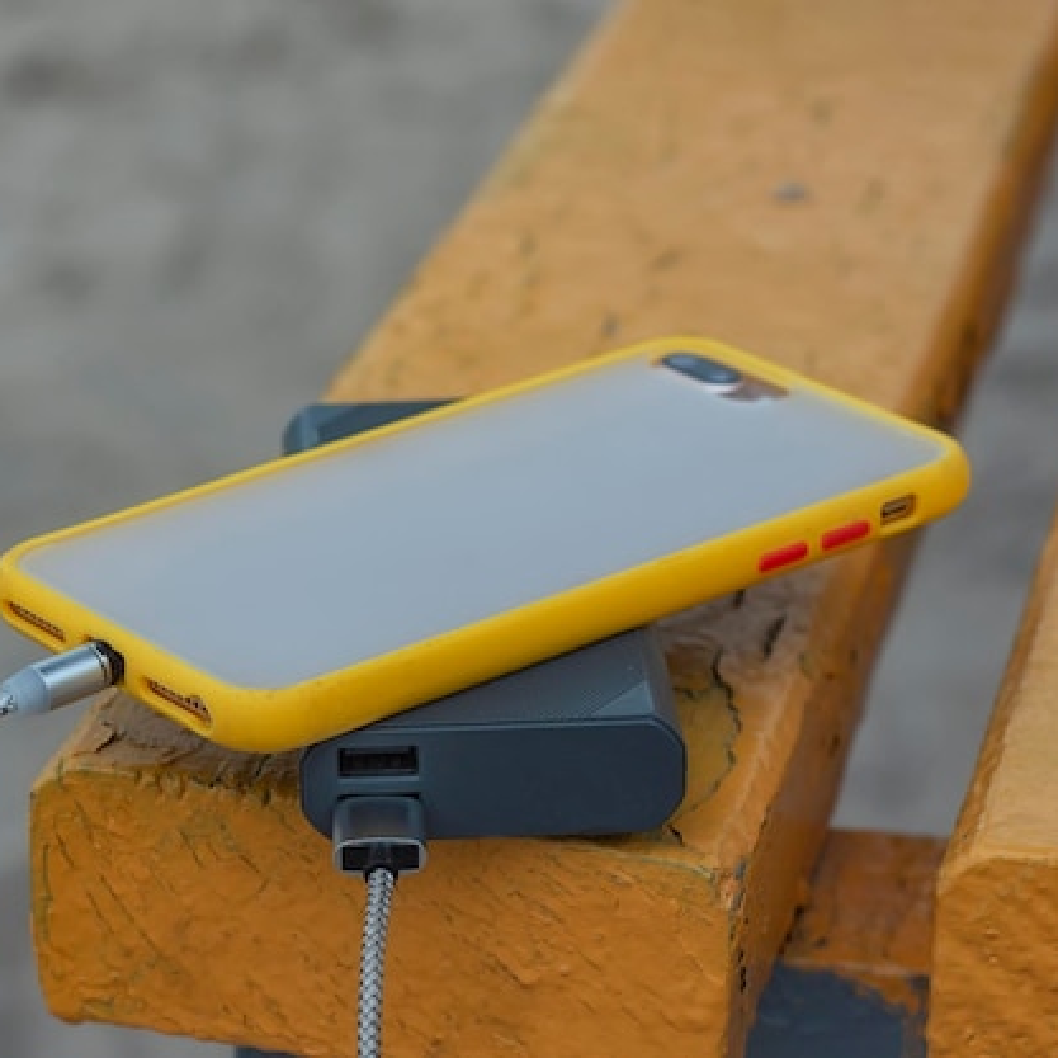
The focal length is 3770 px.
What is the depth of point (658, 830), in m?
0.639
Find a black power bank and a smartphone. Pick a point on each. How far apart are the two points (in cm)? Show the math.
Black power bank: pixel (513, 726), depth ≈ 62.4 cm
Smartphone: pixel (473, 536), depth ≈ 67.7 cm
Difference in the image plane ≈ 3.2 cm
Depth difference = 67.7 − 62.4 = 5.3 cm
Total distance = √(difference in the image plane² + depth difference²) = √(3.2² + 5.3²) = 6.2 cm
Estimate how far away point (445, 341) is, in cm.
86.3
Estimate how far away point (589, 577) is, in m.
0.655
